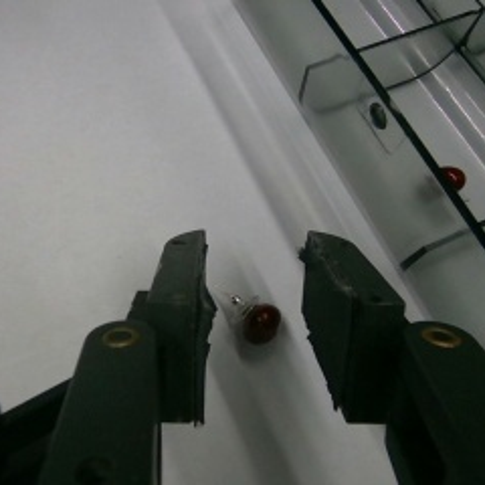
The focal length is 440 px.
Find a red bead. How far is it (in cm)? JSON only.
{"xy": [263, 318], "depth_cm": 11.3}
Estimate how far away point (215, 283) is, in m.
0.13
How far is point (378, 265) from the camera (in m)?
0.13
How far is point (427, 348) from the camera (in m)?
0.06
